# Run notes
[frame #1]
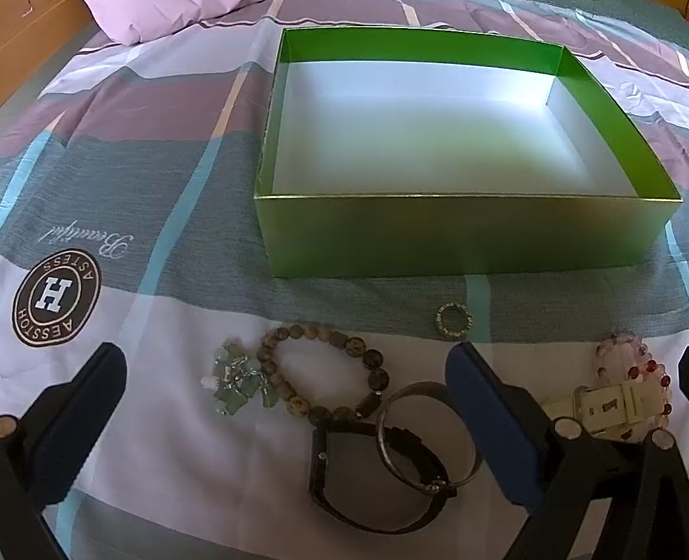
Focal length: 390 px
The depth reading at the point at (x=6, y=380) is 17.9 cm.
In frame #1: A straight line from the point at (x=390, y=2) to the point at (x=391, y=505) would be 61.3 cm long.
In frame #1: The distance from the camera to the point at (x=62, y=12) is 38.0 cm.
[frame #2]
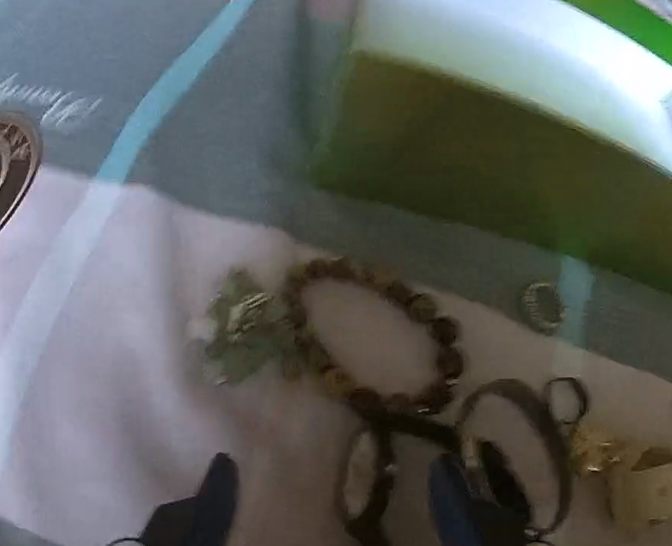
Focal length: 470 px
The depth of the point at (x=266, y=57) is 21.8 cm.
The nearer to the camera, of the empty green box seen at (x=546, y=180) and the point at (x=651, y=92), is the empty green box seen at (x=546, y=180).
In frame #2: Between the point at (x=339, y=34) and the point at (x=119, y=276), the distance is 17.7 cm.
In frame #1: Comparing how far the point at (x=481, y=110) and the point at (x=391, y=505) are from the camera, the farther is the point at (x=481, y=110).
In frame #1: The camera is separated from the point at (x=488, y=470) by 17.6 cm.
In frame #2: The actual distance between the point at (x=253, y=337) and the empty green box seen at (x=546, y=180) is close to 12.0 cm.
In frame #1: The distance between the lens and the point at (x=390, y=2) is 48.6 cm.
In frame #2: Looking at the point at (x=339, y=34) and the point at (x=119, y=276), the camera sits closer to the point at (x=119, y=276).
